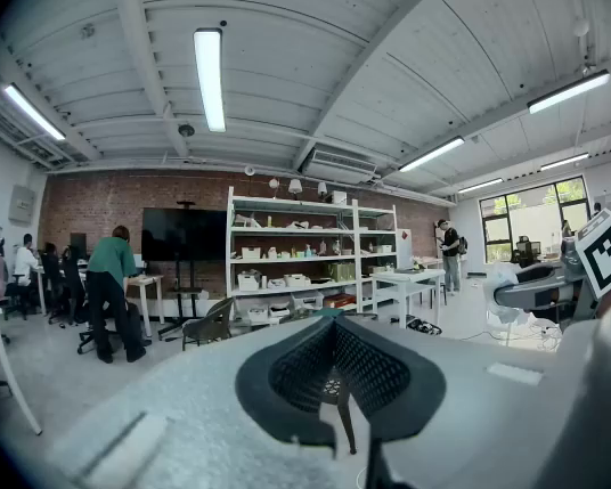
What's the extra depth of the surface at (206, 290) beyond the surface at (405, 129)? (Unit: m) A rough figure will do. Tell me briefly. 0.6 metres more distance.
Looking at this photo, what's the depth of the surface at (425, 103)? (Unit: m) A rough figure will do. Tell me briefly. Estimated at 1.4 metres.
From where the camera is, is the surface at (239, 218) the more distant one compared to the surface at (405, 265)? Nope.
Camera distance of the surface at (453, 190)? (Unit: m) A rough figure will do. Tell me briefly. Depth: 4.2 metres.
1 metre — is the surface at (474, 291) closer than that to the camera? Nope.
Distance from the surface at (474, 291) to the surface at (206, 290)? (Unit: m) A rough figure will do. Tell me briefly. 5.4 metres or so.
